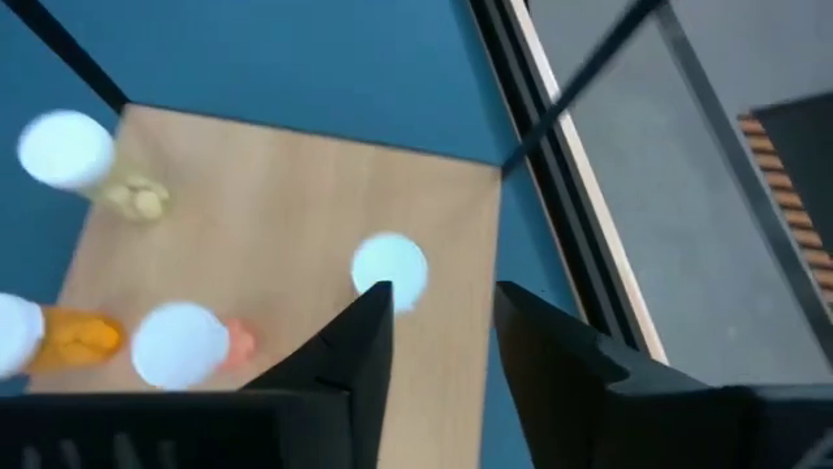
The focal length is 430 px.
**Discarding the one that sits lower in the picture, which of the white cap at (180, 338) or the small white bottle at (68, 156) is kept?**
the small white bottle

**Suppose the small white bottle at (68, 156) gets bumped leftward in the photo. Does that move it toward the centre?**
no

